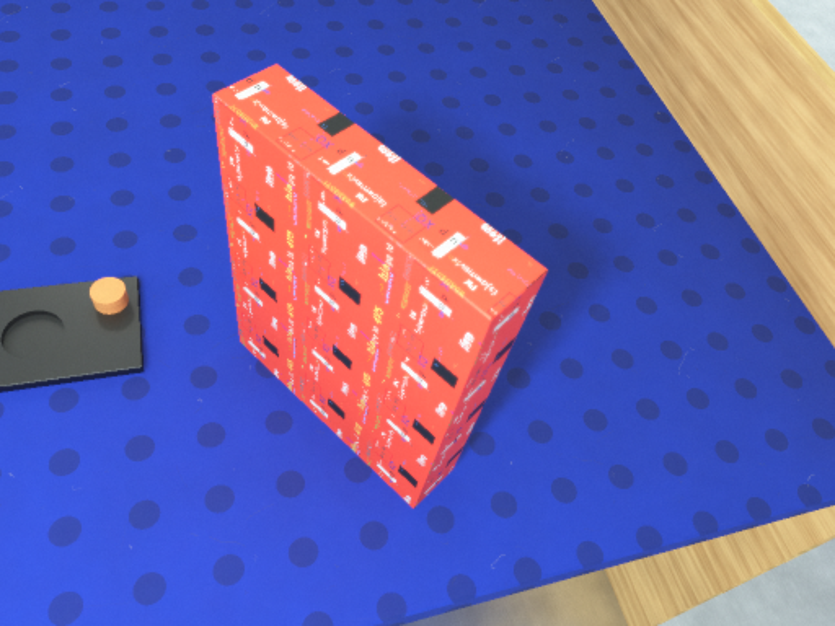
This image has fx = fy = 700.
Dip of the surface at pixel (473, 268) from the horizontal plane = 0°
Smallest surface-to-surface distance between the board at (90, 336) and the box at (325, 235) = 7.1 centimetres
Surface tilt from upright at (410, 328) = 0°
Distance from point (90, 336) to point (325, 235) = 25.9 centimetres
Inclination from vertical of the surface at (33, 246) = 90°
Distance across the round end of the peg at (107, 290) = 2.5 centimetres
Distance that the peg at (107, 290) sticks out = 1.4 centimetres
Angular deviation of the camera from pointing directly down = 36°
